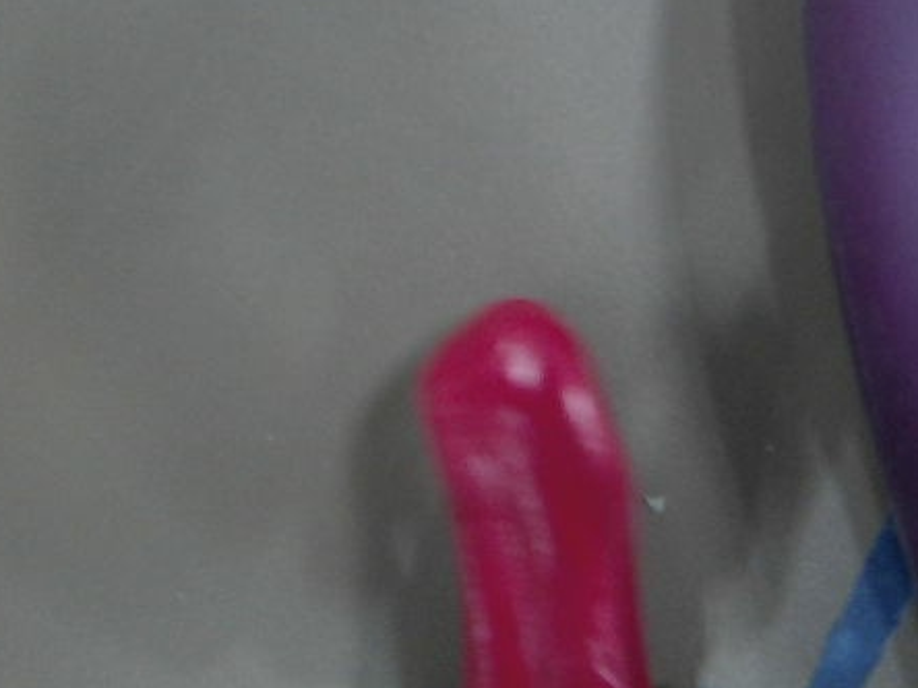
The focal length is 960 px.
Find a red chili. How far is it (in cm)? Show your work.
Position in the image: (530, 453)
Edges: (455, 527), (629, 504)
Size in the image = sqrt((629 - 455)^2 + (527 - 504)^2) = 176 px
Real size: about 2.7 cm
Depth = focal length * real size / size in the image = 960 * 2.7 / 176 = 14.7 cm
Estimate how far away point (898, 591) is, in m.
0.17
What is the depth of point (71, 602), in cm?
15.8
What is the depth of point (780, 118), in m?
0.16
